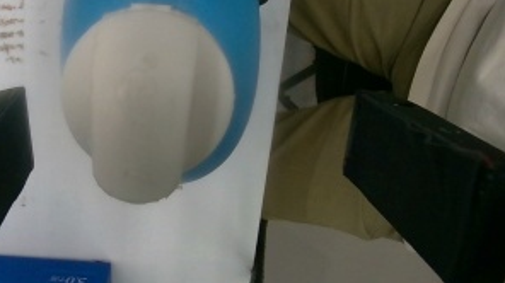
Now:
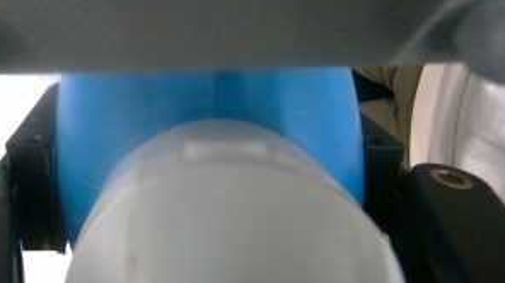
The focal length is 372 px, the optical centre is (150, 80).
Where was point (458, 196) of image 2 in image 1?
on the gripper
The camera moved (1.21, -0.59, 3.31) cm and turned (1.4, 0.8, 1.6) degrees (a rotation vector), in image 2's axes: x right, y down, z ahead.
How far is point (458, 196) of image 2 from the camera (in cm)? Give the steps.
Same point in image 1: it moves with the camera, so can't triangulate
Depth by eye: about 7.2 cm
